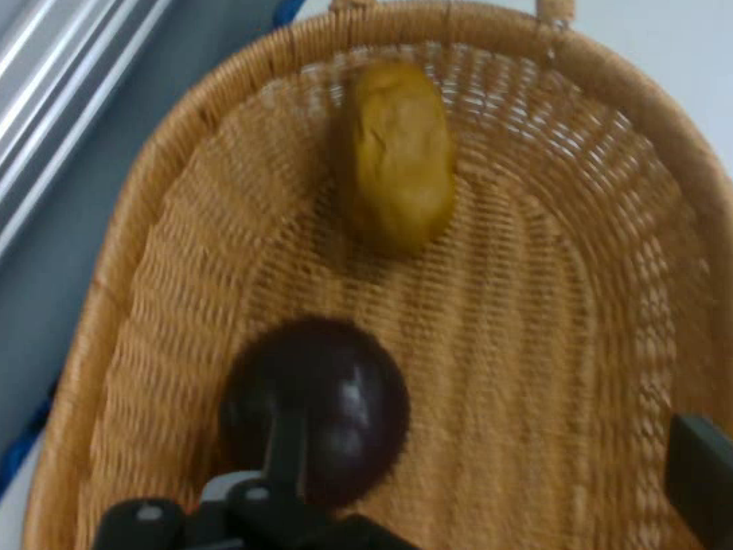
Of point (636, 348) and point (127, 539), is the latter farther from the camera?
No.
